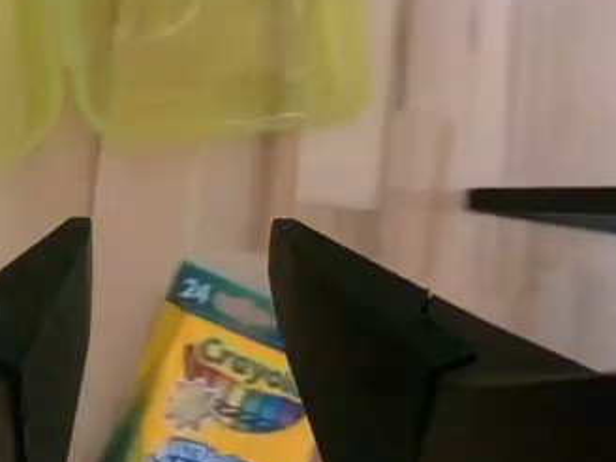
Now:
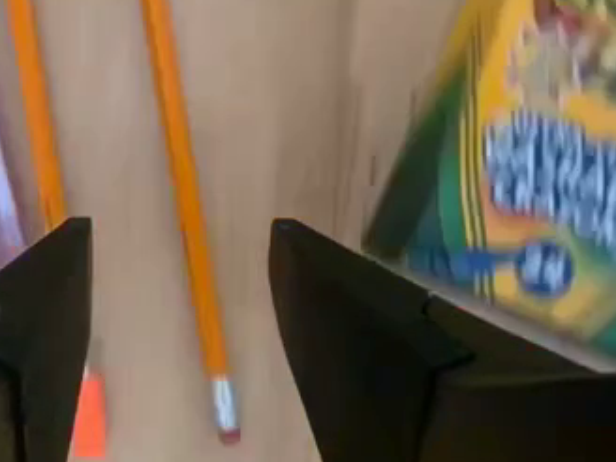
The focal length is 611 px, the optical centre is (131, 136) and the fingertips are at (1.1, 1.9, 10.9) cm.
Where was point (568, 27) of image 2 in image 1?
[207, 378]
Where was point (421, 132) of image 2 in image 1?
[114, 441]
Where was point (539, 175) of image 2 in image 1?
out of view
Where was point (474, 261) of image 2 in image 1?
out of view
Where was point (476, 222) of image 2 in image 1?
out of view
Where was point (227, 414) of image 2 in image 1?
out of view
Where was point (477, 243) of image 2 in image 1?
out of view
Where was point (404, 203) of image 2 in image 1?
out of view
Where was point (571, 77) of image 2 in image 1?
[208, 413]
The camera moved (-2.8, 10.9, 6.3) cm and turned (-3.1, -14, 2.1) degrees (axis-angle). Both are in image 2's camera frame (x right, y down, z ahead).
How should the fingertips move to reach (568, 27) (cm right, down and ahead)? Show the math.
Same point in image 1: (207, 378)
Lens distortion: small
Without the rotation = (207, 378) rotated by (3.1, 14, -2.1) degrees = (372, 349)
Parallax in y = 349 - 27 = 322 px
Pixels from centre = 349 - 136 = 213 px
Depth = (focal length · move down - pixels from centre · move ahead) / parallax = (611 · 10.9 - 213 · 6.3) / 322 = (6659.9 - 1341.9) / 322 = 5318 / 322 = 16.5 cm
Right of the camera = (x - centre x) · depth / focal length = (568 - 131) · 16.5 / 611 = 11.8 cm
Down from the camera = (y - centre y) · depth / focal length = (27 - 136) · 16.5 / 611 = -2.9 cm
From the fingertips = (right, down, depth) - fingertips = (11.8, -2.9, 16.5) - (1.1, 1.9, 10.9) = (10.7, -4.8, 5.6) cm
Between the fingers? no
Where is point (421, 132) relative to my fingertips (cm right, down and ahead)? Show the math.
Same point in image 1: (114, 441)
Lens distortion: small
Without the rotation = (114, 441) rotated by (3.1, 14, -2.1) degrees = (275, 405)
Parallax in y = 405 - 132 = 273 px
Pixels from centre = 405 - 136 = 269 px
Depth = (focal length · move down - pixels from centre · move ahead) / parallax = (611 · 10.9 - 269 · 6.3) / 273 = (6659.9 - 1694.7) / 273 = 4965.2 / 273 = 18.2 cm
Right of the camera = (x - centre x) · depth / focal length = (421 - 131) · 18.2 / 611 = 8.6 cm
Down from the camera = (y - centre y) · depth / focal length = (132 - 136) · 18.2 / 611 = -0.1 cm
From the fingertips = (right, down, depth) - fingertips = (8.6, -0.1, 18.2) - (1.1, 1.9, 10.9) = (7.5, -2.0, 7.3) cm
Between the fingers? no
